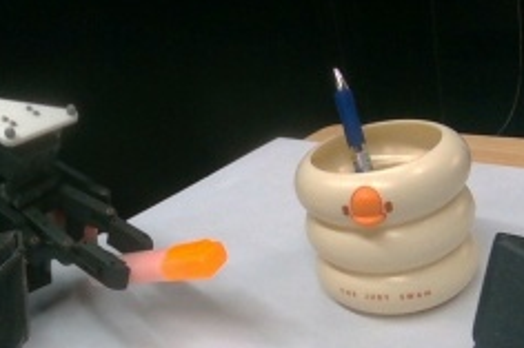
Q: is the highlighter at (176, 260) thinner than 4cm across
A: Yes.
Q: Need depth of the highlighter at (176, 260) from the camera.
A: 30.1cm.
